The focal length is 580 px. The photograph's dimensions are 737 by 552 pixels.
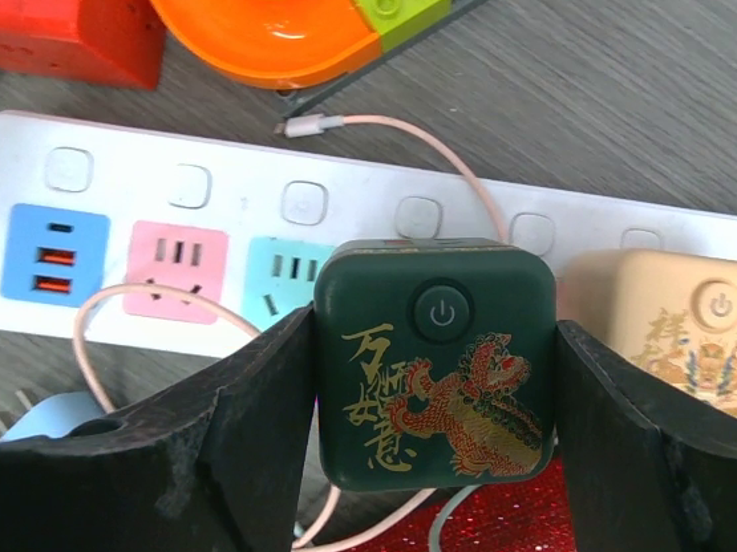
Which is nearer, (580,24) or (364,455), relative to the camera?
(364,455)

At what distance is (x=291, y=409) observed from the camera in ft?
0.408

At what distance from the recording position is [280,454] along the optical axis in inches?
4.59

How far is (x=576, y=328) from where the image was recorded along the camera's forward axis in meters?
0.129

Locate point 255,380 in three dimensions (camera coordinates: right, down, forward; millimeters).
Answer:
(-19, 18, 103)

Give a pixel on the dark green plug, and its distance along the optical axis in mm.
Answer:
(436, 381), 131 mm

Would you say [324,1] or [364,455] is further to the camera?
[324,1]

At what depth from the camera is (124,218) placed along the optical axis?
217 mm

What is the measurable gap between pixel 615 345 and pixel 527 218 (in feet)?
0.229

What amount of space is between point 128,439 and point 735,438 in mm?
74

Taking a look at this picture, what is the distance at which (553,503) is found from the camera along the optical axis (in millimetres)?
206

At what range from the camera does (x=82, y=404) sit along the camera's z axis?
9.19 inches

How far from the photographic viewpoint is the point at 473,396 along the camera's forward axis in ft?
0.430

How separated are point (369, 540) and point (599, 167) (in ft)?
0.575

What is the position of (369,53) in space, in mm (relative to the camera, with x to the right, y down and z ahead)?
(1, -85, 220)

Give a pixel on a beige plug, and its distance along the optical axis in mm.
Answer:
(692, 335), 145 mm

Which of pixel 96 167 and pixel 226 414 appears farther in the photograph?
pixel 96 167

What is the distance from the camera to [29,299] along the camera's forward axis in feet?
0.718

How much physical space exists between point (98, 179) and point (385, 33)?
0.378ft

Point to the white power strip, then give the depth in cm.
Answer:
[214, 202], 21.4 cm
